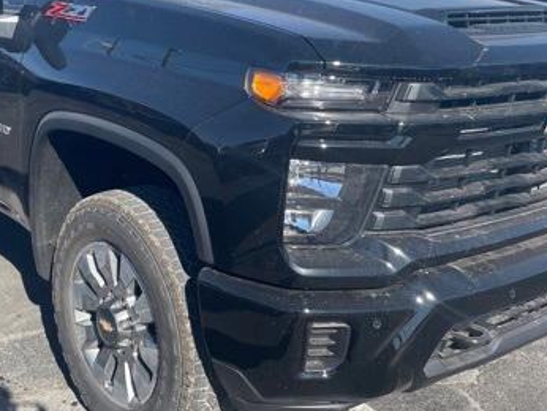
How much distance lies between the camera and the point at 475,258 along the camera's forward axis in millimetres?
2560

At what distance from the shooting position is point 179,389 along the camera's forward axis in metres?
2.62

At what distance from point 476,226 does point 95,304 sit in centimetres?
134

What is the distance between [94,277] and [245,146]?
3.19 feet

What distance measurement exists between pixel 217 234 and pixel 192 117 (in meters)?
0.35

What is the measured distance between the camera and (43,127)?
302 cm

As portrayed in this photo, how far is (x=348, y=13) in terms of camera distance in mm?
2591

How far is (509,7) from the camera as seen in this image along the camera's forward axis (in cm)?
295

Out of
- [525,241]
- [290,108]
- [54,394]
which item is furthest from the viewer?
[54,394]

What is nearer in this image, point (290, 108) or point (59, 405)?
point (290, 108)

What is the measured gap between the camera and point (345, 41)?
234 centimetres

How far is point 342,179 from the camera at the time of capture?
230cm

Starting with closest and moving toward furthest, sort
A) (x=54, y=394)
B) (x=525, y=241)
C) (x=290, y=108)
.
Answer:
(x=290, y=108)
(x=525, y=241)
(x=54, y=394)

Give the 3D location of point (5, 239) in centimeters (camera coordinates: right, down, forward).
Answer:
(-166, 21, 506)

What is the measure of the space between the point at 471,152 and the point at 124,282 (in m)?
1.23

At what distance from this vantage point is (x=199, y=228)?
2.44 m

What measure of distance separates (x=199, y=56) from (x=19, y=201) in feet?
4.25

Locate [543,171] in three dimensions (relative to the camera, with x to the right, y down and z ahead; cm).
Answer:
(88, -11, 278)

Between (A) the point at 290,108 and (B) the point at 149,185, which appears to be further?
(B) the point at 149,185

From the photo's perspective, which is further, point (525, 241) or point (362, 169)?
point (525, 241)

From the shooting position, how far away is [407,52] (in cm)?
235

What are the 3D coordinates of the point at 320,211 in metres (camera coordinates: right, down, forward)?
(0.13, 0.01, 2.31)

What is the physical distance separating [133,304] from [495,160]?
1.27 metres
